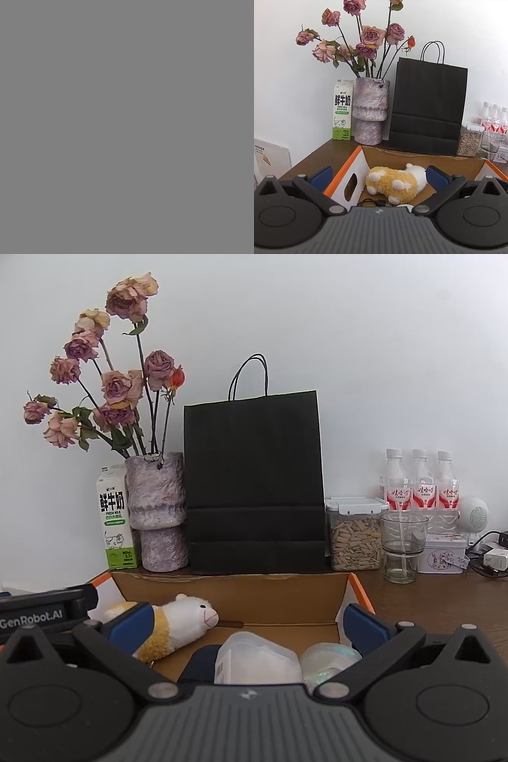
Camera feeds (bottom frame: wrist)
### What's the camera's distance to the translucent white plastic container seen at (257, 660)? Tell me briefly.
That's 184 mm.

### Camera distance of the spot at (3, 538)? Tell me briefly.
About 809 mm from the camera.

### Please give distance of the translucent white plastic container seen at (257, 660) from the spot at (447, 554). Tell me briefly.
Approximately 438 mm.

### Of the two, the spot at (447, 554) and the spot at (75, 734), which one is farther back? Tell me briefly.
The spot at (447, 554), I'd say.

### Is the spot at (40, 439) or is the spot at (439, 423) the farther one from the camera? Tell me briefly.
Looks like the spot at (40, 439).

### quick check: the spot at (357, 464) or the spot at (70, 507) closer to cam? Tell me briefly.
The spot at (357, 464) is the nearer one.

